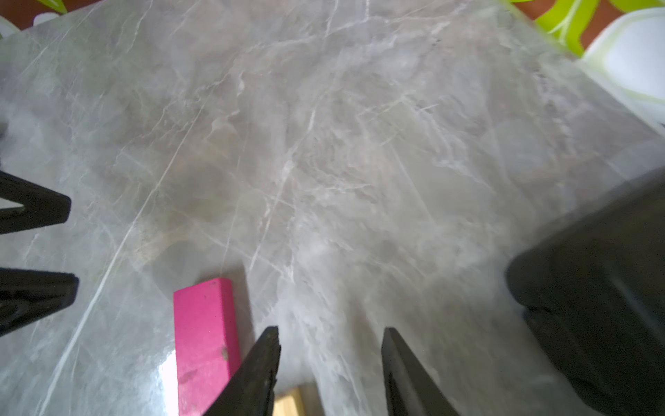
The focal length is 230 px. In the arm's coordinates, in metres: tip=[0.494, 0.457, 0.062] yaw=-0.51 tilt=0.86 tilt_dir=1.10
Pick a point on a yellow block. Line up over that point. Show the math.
Yellow block: at (289, 403)
Going straight down, the gripper lands at: (334, 332)
Offset right in the picture ≈ -0.022 m
Offset up in the picture ≈ -0.030 m
Picture right, in the arm's axes = (cos(yaw), sin(yaw)) = (cos(-0.51), sin(-0.51)) = (0.873, -0.488)
Picture up, in the arm's axes = (-sin(yaw), cos(yaw)) = (0.488, 0.873)
Move = offset right * picture right + offset up * picture up = -0.022 * (0.873, -0.488) + (-0.030) * (0.488, 0.873) = (-0.034, -0.015) m
Target = tip + move = (0.494, 0.457) + (-0.034, -0.015) = (0.460, 0.442) m
Distance to move = sqrt((-0.034)^2 + (-0.015)^2) = 0.037 m
Lined up before moving (within 0.02 m)? 0.037 >= 0.02, so no
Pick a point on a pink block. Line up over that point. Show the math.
Pink block: at (204, 314)
Going straight down, the gripper lands at: (334, 332)
Offset right in the picture ≈ -0.072 m
Offset up in the picture ≈ 0.009 m
Picture right, in the arm's axes = (cos(yaw), sin(yaw)) = (cos(-0.51), sin(-0.51)) = (0.873, -0.488)
Picture up, in the arm's axes = (-sin(yaw), cos(yaw)) = (0.488, 0.873)
Move = offset right * picture right + offset up * picture up = -0.072 * (0.873, -0.488) + 0.009 * (0.488, 0.873) = (-0.058, 0.043) m
Target = tip + move = (0.494, 0.457) + (-0.058, 0.043) = (0.436, 0.500) m
Distance to move = sqrt((-0.058)^2 + 0.043^2) = 0.072 m
Lined up before moving (within 0.02 m)? 0.072 >= 0.02, so no
